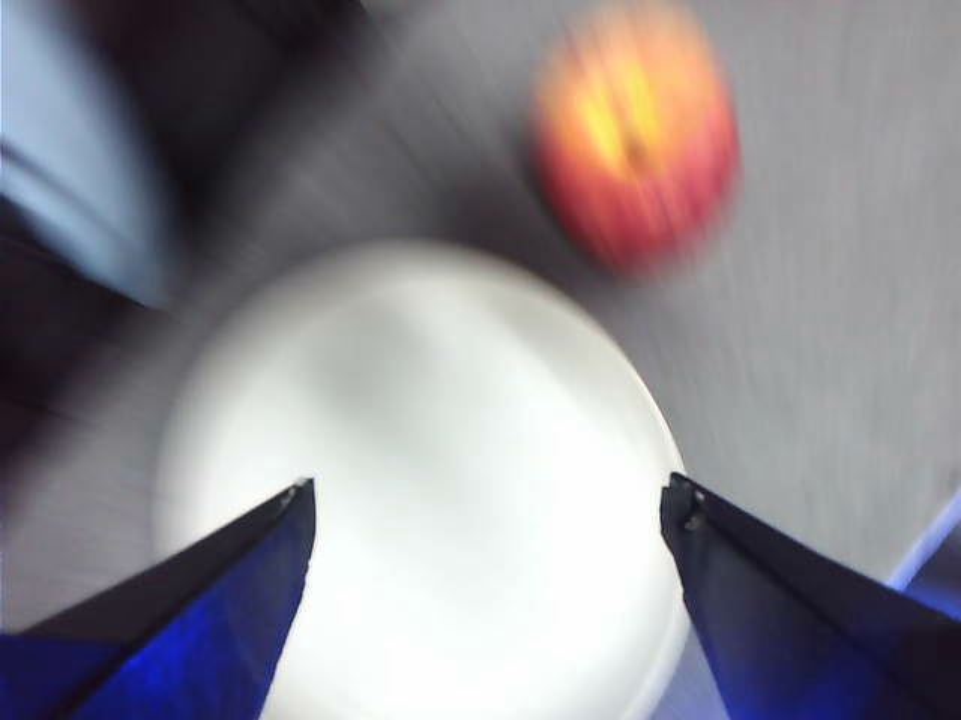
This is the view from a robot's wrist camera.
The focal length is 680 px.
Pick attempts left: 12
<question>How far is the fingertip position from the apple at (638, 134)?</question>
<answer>The fingertips are 15.5 cm from the apple at (638, 134).</answer>
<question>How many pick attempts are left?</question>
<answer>There are 12 pick attempts left.</answer>
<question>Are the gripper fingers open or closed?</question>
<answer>The gripper fingers are open, with a wide gap between them.</answer>
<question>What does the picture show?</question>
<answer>A blurry view from above shows a round white dish and a red and yellow fruit on a grey surface, with two dark gripper fingers in front.</answer>
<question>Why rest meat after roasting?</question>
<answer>Resting lets the juices settle so the meat stays moist when it is cut.</answer>
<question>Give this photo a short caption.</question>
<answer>A gripper hovers over a round white dish beside a red and yellow fruit.</answer>
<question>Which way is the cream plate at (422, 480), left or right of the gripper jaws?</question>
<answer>Going by the photo, left.</answer>
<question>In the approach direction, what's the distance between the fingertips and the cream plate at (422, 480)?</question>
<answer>13.9 cm or so.</answer>
